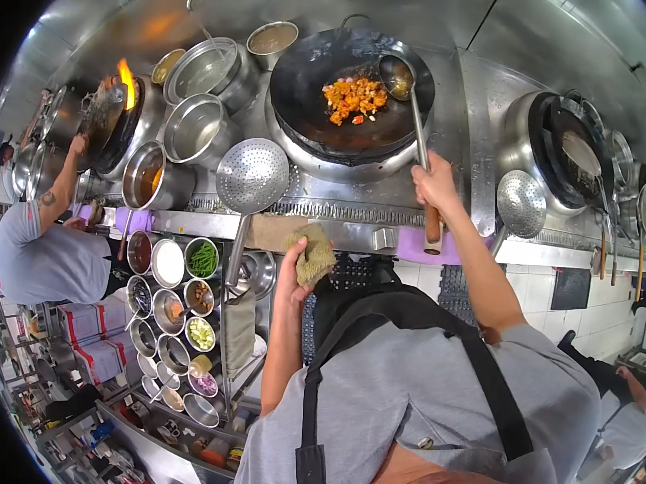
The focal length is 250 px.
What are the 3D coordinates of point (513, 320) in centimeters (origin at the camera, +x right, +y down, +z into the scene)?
(32.4, 13.8, 31.8)

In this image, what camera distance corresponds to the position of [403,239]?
2.107 feet

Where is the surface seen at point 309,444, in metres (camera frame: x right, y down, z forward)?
(-0.020, 0.201, 0.185)

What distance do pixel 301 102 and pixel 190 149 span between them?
1.422ft

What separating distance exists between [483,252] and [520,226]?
491mm

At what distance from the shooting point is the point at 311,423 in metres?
0.209

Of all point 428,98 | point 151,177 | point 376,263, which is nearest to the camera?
point 428,98

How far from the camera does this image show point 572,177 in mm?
492

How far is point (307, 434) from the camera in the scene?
0.197 meters

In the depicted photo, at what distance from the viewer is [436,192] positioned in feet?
1.282

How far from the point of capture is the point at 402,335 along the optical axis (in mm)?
305

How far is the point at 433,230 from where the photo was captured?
40.4cm

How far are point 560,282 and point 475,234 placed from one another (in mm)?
1592

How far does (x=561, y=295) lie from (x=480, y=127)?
57.93 inches

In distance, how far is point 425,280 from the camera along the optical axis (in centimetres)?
131.1

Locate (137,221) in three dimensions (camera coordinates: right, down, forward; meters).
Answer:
(-0.678, -0.073, 0.714)

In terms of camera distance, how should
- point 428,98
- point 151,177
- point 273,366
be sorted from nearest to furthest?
point 273,366 < point 428,98 < point 151,177

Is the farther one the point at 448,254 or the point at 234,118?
the point at 234,118

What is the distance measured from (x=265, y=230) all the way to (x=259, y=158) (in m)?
0.235

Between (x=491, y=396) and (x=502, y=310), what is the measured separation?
0.229 meters

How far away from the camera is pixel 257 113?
733 millimetres

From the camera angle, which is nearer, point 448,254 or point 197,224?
point 448,254

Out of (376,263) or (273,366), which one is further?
(376,263)
